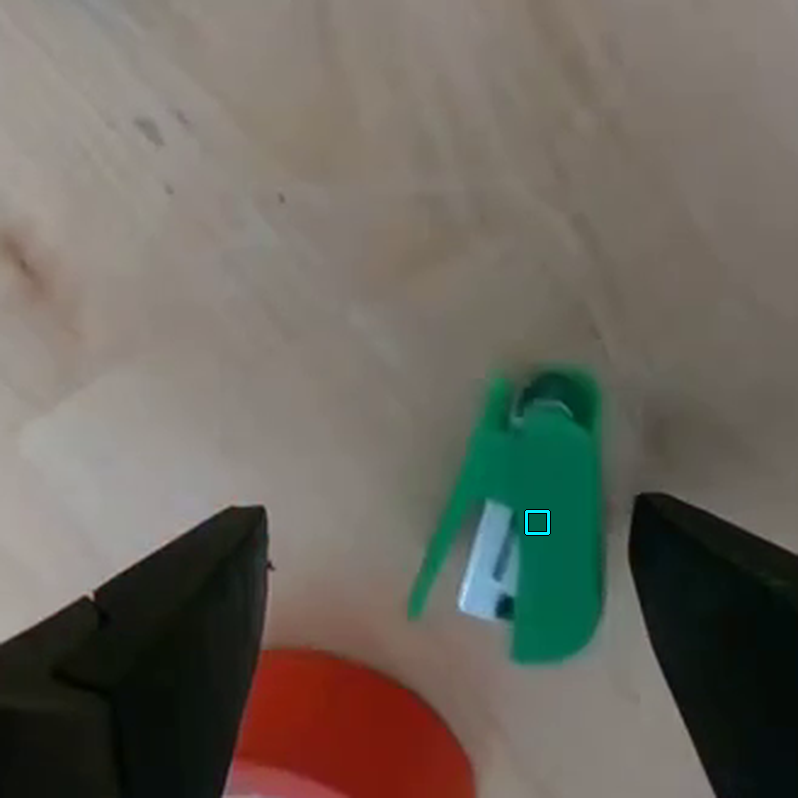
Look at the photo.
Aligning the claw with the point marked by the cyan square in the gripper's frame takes 1.2 centimetres right and 0.3 centimetres up.
